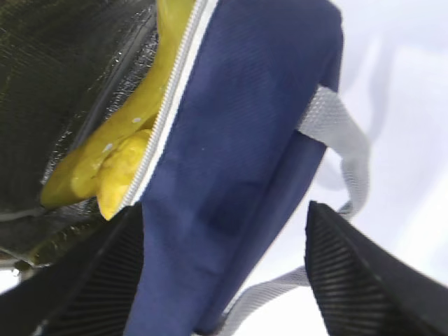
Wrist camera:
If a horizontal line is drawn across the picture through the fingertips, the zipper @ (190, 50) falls above it.
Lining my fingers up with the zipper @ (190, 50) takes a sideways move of 0.4 inches to the left.
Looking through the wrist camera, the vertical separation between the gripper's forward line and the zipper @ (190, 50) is 2.2 inches up.
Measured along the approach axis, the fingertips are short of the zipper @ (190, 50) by 1.2 inches.
